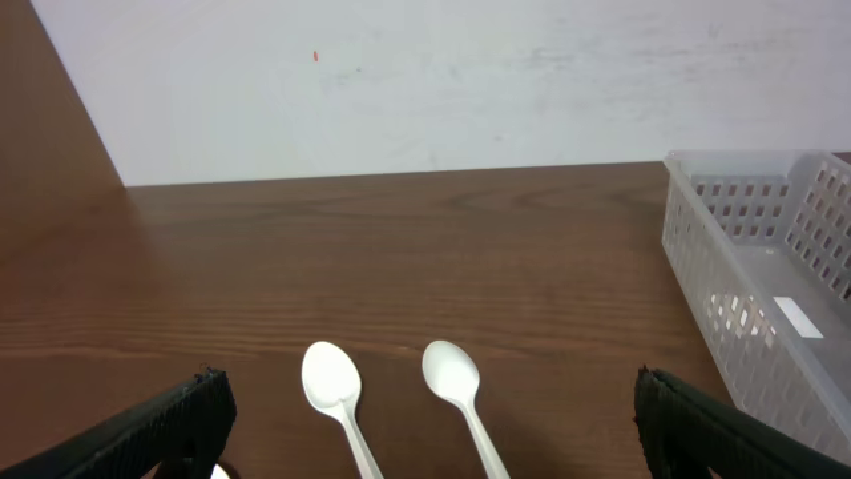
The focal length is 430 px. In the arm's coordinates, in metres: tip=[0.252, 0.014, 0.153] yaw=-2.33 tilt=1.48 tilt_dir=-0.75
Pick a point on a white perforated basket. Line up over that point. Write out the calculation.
White perforated basket: at (758, 212)
Spot straight below the gripper: below the image
Gap right in the image ≈ 0.287 m
Gap up in the image ≈ 0.275 m
Image right, in the arm's axes = (cos(yaw), sin(yaw)) = (cos(-2.33), sin(-2.33)) = (-0.688, -0.725)
Image up, in the arm's axes = (-sin(yaw), cos(yaw)) = (0.725, -0.688)
Move = gap right * image right + gap up * image up = 0.287 * (-0.688, -0.725) + 0.275 * (0.725, -0.688) = (0.002, -0.397) m
New position = tip + move = (0.252, 0.014) + (0.002, -0.397) = (0.254, -0.383) m
Length of the move = sqrt(0.002^2 + (-0.397)^2) = 0.397 m
Lined up before the move (within 0.02 m)? 0.397 >= 0.02, so no
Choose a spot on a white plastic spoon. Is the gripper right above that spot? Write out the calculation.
White plastic spoon: at (329, 371)
Spot straight below the gripper: below the image
Gap right in the image ≈ -0.080 m
Gap up in the image ≈ 0.147 m
Image right, in the arm's axes = (cos(yaw), sin(yaw)) = (cos(-2.33), sin(-2.33)) = (-0.688, -0.725)
Image up, in the arm's axes = (-sin(yaw), cos(yaw)) = (0.725, -0.688)
Move = gap right * image right + gap up * image up = -0.080 * (-0.688, -0.725) + 0.147 * (0.725, -0.688) = (0.162, -0.043) m
New position = tip + move = (0.252, 0.014) + (0.162, -0.043) = (0.414, -0.029) m
Length of the move = sqrt(0.162^2 + (-0.043)^2) = 0.168 m
Lined up (within 0.02 m)? 0.168 >= 0.02, so no
